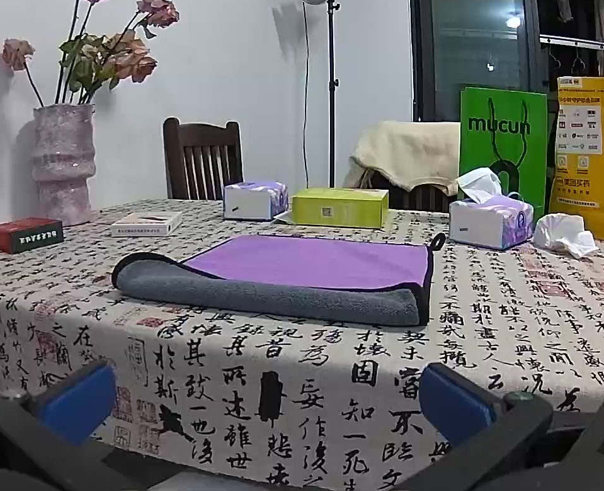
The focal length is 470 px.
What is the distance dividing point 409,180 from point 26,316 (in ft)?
4.94

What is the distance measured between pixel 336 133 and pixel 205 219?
150.7 cm

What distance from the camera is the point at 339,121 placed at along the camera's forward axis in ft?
7.53

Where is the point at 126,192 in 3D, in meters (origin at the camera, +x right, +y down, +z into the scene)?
(-0.465, -0.143, 1.184)

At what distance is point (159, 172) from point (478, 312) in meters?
1.12

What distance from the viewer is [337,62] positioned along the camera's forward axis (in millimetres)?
2263

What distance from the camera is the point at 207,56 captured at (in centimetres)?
150.2

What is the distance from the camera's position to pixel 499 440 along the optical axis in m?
0.07

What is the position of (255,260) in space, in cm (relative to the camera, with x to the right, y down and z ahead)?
(-5.7, 1.9, 57.5)

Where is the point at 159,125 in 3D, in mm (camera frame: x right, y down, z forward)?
(-412, -352, 1296)

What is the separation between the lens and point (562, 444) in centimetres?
7.5

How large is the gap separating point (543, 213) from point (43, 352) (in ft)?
2.87

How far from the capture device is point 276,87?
2066 mm

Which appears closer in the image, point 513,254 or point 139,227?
point 513,254

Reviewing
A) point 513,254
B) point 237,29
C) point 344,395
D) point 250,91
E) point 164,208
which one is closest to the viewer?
point 344,395

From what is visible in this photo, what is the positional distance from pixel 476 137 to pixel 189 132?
0.88 m

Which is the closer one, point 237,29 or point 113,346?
point 113,346

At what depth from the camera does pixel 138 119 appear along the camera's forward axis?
119.8 cm

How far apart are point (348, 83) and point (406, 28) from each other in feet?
1.39

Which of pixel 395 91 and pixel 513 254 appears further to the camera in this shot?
pixel 395 91

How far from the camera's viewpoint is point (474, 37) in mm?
2180

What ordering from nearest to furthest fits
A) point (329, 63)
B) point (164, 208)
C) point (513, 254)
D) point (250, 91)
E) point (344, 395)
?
point (344, 395), point (513, 254), point (164, 208), point (250, 91), point (329, 63)

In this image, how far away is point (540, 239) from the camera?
2.272 ft
